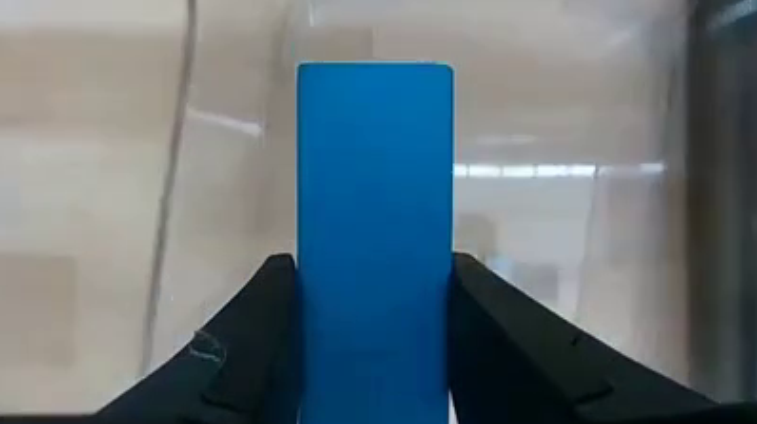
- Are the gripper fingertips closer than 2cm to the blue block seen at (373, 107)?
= No.
